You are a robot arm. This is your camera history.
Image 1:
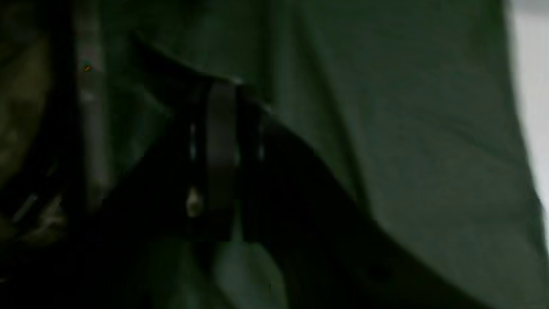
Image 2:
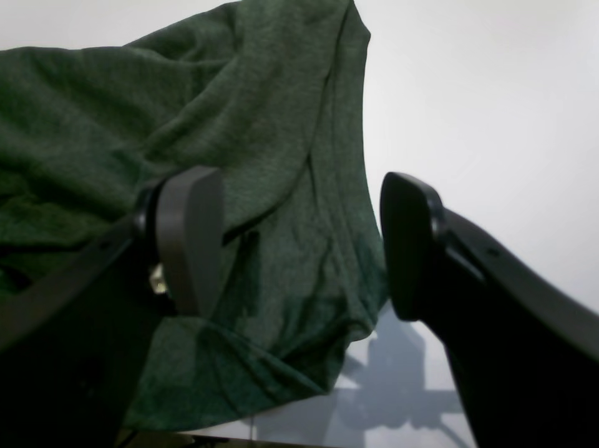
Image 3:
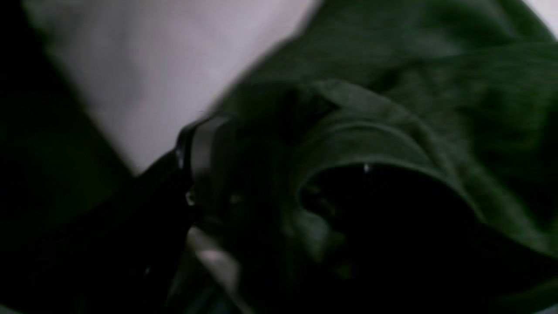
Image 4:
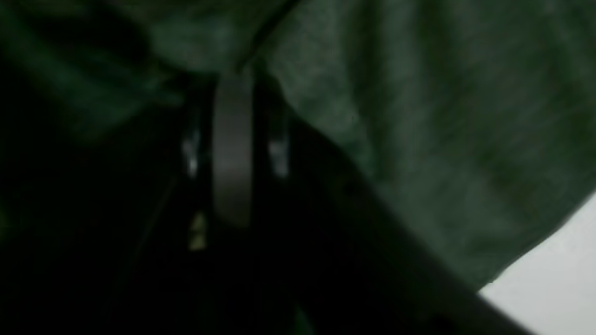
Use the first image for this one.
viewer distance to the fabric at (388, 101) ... 31.2 centimetres
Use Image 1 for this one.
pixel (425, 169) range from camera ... 31.4 centimetres
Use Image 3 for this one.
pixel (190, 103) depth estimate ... 16.3 centimetres
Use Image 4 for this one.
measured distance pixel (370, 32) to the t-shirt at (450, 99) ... 3.2 centimetres
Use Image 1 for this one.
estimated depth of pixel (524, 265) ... 32.8 centimetres
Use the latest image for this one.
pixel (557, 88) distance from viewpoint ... 15.1 centimetres
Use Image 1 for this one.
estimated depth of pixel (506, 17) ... 34.4 centimetres
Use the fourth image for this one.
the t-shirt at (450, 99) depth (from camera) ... 14.6 centimetres
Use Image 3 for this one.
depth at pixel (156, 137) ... 17.6 centimetres
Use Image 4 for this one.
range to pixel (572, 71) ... 15.0 centimetres
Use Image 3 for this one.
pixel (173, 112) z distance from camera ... 16.8 centimetres
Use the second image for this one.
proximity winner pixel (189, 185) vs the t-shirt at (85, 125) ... pixel (189, 185)
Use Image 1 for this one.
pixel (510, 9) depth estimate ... 34.6 centimetres
